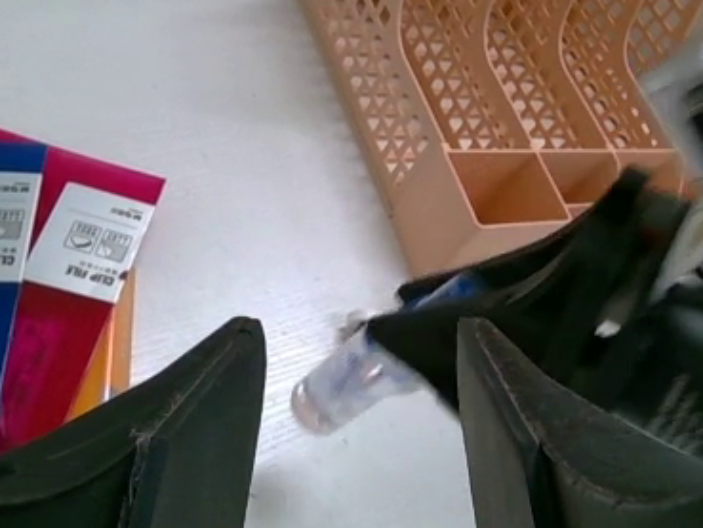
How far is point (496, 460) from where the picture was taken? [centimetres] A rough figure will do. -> About 10 cm
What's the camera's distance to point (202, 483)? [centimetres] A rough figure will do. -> About 10 cm
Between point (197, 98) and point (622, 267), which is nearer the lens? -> Point (622, 267)
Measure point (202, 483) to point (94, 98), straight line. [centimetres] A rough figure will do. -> About 48 cm
